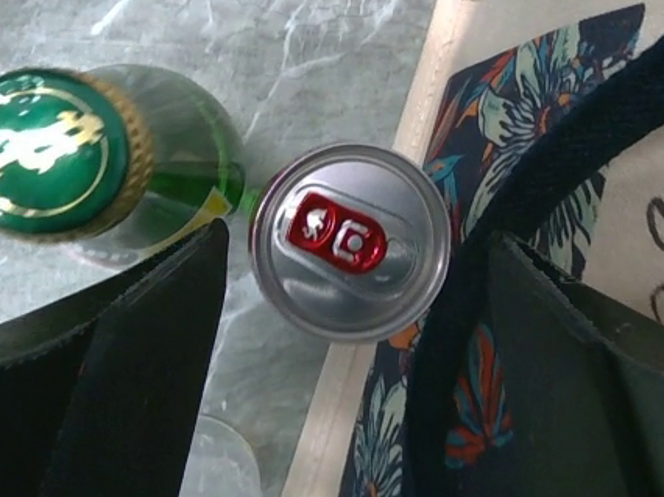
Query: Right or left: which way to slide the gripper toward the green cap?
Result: Left
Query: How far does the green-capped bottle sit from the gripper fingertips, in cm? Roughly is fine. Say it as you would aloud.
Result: Seven centimetres
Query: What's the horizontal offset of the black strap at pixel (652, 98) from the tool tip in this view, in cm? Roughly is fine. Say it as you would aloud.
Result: Right: six centimetres
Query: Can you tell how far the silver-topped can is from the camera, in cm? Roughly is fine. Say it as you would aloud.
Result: Fifteen centimetres
